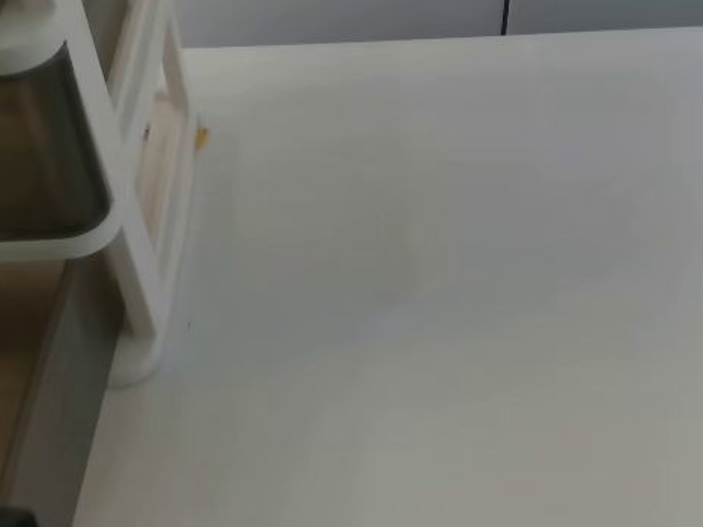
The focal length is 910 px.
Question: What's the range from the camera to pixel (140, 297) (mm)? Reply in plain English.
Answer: From the lens, pixel (140, 297) is about 444mm away.

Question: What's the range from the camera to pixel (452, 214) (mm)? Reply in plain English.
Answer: From the lens, pixel (452, 214) is about 524mm away.

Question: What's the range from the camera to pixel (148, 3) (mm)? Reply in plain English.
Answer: From the lens, pixel (148, 3) is about 492mm away.

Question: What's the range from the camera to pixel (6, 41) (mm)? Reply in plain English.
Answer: From the lens, pixel (6, 41) is about 332mm away.

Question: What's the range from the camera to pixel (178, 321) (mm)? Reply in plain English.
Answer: From the lens, pixel (178, 321) is about 475mm away.

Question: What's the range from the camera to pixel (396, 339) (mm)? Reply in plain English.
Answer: From the lens, pixel (396, 339) is about 467mm away.

